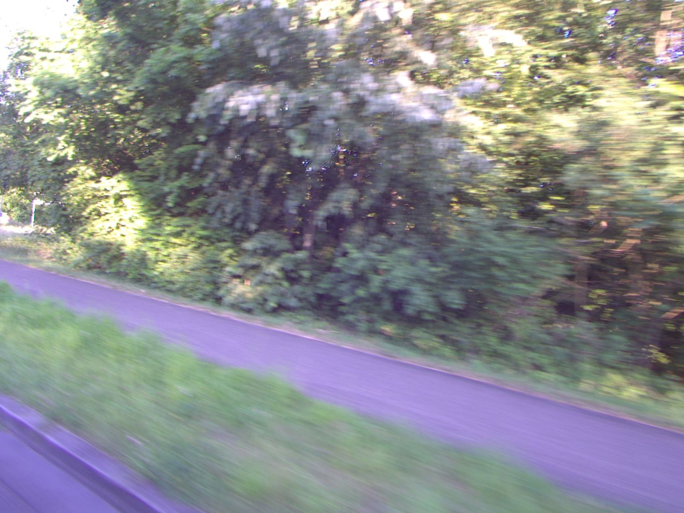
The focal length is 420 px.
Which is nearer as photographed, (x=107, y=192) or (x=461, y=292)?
(x=461, y=292)

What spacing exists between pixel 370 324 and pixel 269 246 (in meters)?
2.69

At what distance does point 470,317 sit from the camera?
7.92 meters

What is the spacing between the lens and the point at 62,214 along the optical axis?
13502 millimetres

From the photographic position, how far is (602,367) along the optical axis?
6420 millimetres

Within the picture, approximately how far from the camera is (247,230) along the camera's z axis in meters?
10.4

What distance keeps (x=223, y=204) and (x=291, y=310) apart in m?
2.78

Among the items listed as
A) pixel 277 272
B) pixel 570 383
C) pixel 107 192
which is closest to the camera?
pixel 570 383

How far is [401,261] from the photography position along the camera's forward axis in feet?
24.5

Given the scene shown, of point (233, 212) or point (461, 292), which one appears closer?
point (461, 292)

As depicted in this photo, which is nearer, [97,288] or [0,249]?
[97,288]

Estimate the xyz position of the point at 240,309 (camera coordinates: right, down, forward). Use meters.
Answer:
(-2.25, 1.13, 9.26)

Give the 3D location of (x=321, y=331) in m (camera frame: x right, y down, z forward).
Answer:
(-0.38, 1.35, 7.88)

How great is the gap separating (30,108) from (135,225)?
345cm

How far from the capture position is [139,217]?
435 inches

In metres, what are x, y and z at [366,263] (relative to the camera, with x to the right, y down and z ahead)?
(0.43, 0.13, 7.48)

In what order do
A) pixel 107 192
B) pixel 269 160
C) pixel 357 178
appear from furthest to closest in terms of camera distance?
1. pixel 107 192
2. pixel 357 178
3. pixel 269 160

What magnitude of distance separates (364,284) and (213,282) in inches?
162

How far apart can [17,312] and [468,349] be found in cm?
652

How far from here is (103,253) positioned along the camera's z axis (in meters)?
12.2

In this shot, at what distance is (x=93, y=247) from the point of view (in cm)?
1223

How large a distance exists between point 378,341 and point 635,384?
381 centimetres

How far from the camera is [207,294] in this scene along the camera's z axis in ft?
32.6
